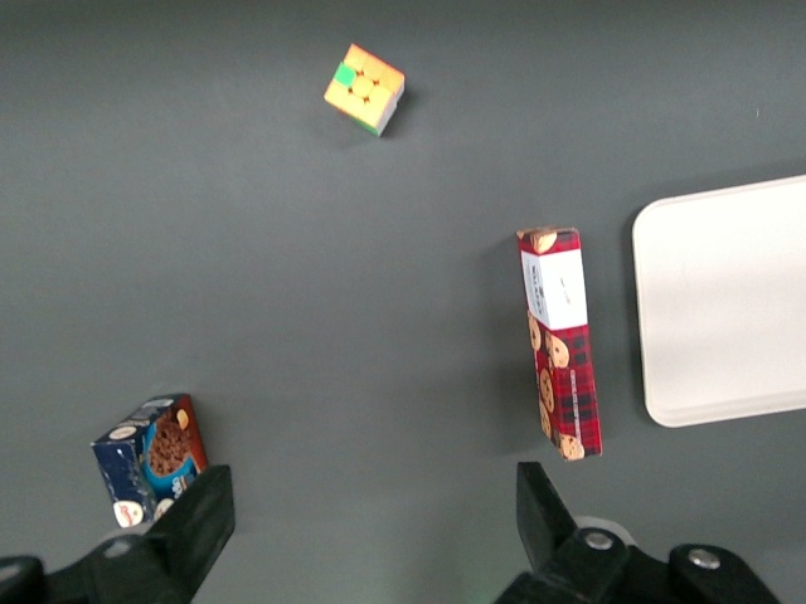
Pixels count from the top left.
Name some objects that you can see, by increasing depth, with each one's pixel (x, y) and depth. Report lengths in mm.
- red cookie box: [550, 257], 462 mm
- yellow puzzle cube: [364, 87], 466 mm
- dark blue cereal box: [155, 453], 514 mm
- white plastic tray: [720, 274], 543 mm

